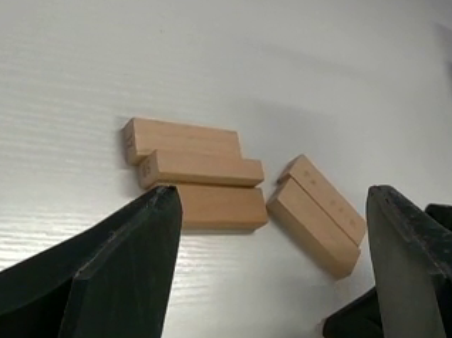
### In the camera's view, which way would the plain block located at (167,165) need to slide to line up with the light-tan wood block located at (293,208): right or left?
right

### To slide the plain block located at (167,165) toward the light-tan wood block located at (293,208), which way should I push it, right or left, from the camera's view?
right

